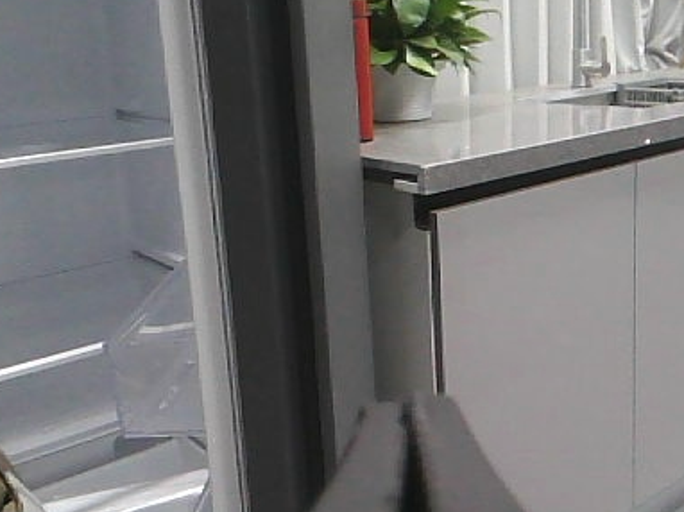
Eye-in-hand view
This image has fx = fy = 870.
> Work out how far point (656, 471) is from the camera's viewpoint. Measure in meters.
Approximately 1.652 meters.
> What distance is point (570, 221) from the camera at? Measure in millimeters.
The depth is 1377 millimeters.
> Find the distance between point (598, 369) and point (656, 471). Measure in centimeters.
My estimate is 31.7 centimeters.
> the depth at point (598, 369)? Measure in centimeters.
Its depth is about 148.1 centimeters.
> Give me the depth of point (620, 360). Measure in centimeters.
151.9 centimeters or so.
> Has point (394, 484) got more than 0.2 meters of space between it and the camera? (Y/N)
N
